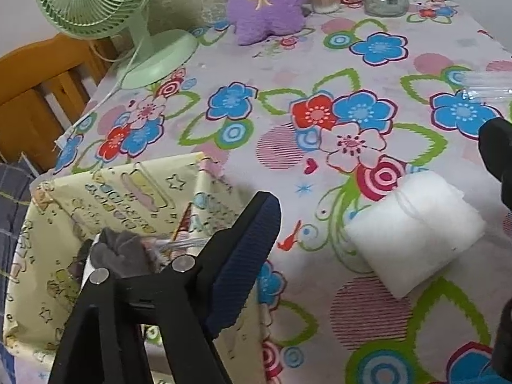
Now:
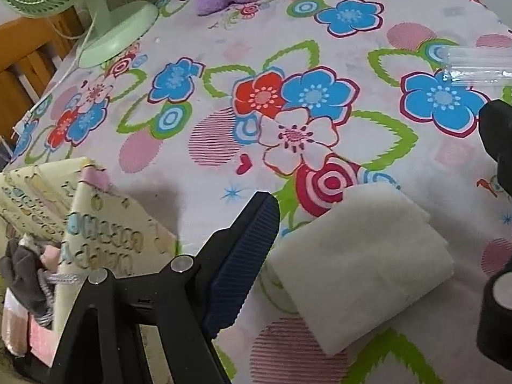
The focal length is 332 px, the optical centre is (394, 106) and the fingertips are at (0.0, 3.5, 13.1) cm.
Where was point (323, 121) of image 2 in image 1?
[371, 132]
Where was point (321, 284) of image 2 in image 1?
[385, 249]
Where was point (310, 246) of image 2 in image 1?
[374, 222]
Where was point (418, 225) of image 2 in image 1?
[455, 202]
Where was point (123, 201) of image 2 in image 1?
[228, 188]
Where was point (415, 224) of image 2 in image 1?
[453, 201]
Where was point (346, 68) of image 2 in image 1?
[383, 90]
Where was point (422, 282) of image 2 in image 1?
[462, 242]
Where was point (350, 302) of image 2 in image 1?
[408, 261]
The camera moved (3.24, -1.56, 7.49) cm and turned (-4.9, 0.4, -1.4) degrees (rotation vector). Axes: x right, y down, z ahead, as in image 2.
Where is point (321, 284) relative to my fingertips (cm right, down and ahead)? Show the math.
In image 1: (385, 249)
Lens distortion: too large to triangulate
Depth by eye ≈ 15.3 cm
Right of the camera ≈ -3.8 cm
Down from the camera ≈ 9.3 cm
From the fingertips = (right, down, depth) − fingertips = (-3.8, 9.3, 15.3) − (0.0, 3.5, 13.1) = (-3.8, 5.8, 2.2) cm
Between the fingers? no
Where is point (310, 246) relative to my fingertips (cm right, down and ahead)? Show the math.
In image 1: (374, 222)
Lens distortion: too large to triangulate
Depth by eye ≈ 16.7 cm
Right of the camera ≈ -4.6 cm
Down from the camera ≈ 7.7 cm
From the fingertips = (right, down, depth) − fingertips = (-4.6, 7.7, 16.7) − (0.0, 3.5, 13.1) = (-4.6, 4.2, 3.6) cm
Between the fingers? no
